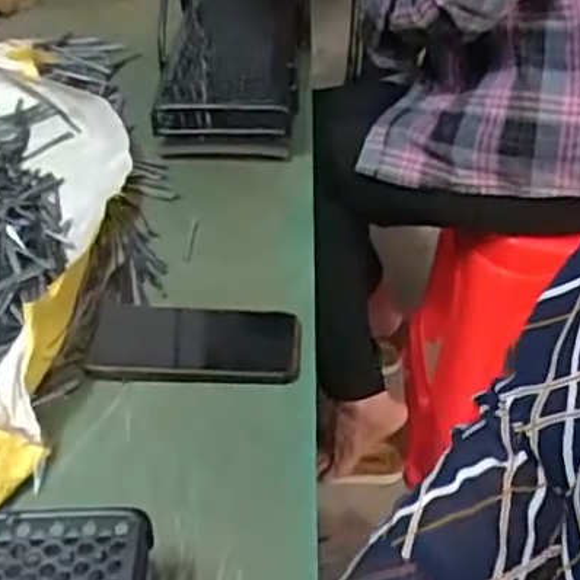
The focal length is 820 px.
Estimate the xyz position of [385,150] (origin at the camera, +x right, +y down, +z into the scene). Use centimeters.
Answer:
(12.3, -18.0, 105.1)

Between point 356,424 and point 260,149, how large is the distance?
0.507 m

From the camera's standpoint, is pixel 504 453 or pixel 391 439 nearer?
pixel 504 453

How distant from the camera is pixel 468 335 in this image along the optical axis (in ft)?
3.893

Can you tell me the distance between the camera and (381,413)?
125.1 cm

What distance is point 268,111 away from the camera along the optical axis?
2.990ft

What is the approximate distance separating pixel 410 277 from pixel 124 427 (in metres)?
0.864

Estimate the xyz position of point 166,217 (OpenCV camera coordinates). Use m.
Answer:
(-0.123, -0.073, 0.834)

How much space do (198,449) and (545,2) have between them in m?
0.668

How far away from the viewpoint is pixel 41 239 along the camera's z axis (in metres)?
0.781

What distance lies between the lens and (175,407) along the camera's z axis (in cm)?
63.3

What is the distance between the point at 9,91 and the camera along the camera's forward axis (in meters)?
1.007

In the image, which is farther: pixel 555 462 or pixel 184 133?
pixel 184 133

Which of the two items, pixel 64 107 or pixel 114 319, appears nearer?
pixel 114 319

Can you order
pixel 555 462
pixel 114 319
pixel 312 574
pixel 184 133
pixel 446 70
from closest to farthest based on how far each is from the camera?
pixel 555 462 < pixel 312 574 < pixel 114 319 < pixel 184 133 < pixel 446 70

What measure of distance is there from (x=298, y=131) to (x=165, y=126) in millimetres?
158

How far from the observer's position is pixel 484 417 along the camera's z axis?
1.321 ft

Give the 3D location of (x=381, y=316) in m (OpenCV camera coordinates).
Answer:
(0.160, 0.047, 1.439)

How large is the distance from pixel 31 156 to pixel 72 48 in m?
0.303

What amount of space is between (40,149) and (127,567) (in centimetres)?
58.5

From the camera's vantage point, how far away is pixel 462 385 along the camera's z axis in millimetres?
1248

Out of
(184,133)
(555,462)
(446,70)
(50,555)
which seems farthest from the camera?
(446,70)

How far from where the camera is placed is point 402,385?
1537 mm
